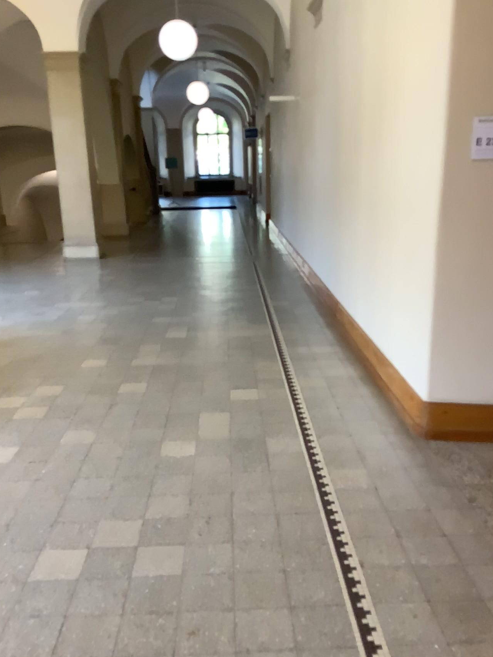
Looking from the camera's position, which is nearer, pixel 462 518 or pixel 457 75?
pixel 462 518

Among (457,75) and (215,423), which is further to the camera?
(215,423)

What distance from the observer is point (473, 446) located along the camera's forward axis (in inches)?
132

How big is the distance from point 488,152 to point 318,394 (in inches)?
73.4

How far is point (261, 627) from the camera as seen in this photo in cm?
207

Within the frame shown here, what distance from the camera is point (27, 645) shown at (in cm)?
201

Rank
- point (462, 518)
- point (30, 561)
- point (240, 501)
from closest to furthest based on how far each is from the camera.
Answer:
point (30, 561) < point (462, 518) < point (240, 501)

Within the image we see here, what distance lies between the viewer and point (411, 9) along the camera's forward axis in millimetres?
3608

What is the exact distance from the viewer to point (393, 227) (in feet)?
13.1

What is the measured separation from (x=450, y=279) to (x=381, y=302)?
1053 millimetres

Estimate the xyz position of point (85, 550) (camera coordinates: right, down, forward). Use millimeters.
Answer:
(-668, 920, 2510)

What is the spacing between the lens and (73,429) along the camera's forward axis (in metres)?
3.67

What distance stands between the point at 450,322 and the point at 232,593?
1896 millimetres

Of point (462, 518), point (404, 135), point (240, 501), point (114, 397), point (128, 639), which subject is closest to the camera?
point (128, 639)

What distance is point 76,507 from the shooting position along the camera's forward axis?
2.83m

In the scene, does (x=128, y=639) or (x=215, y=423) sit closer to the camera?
(x=128, y=639)

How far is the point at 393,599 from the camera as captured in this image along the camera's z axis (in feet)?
7.24

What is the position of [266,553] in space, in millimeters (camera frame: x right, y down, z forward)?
(83, 921, 2481)

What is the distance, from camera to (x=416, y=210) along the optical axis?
3.44 meters

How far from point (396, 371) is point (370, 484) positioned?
119 cm

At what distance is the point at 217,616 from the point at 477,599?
3.08 feet

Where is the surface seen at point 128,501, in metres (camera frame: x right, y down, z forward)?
(-0.56, 0.82, 2.88)

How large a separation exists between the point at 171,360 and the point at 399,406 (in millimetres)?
1924
